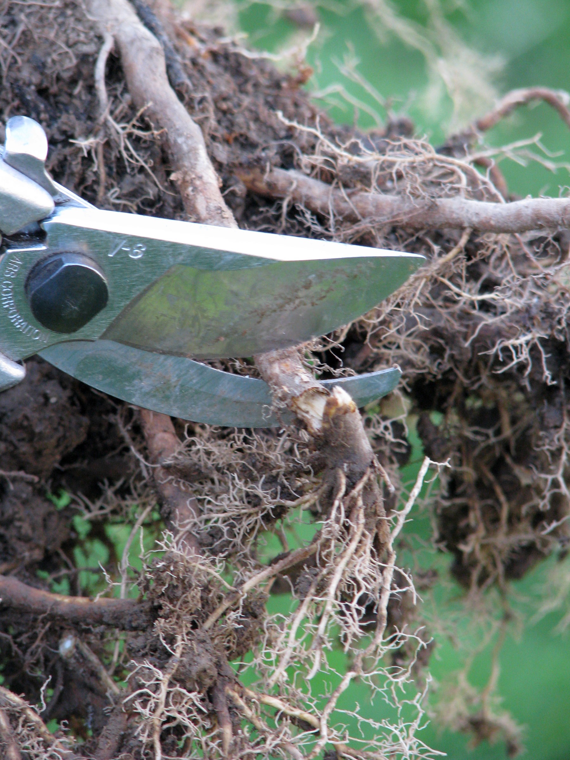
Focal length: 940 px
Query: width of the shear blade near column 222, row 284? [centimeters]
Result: 2.1
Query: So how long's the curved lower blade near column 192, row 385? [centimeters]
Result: 6.4
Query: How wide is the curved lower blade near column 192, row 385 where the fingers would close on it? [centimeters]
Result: 1.1
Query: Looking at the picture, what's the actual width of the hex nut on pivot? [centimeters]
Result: 1.3
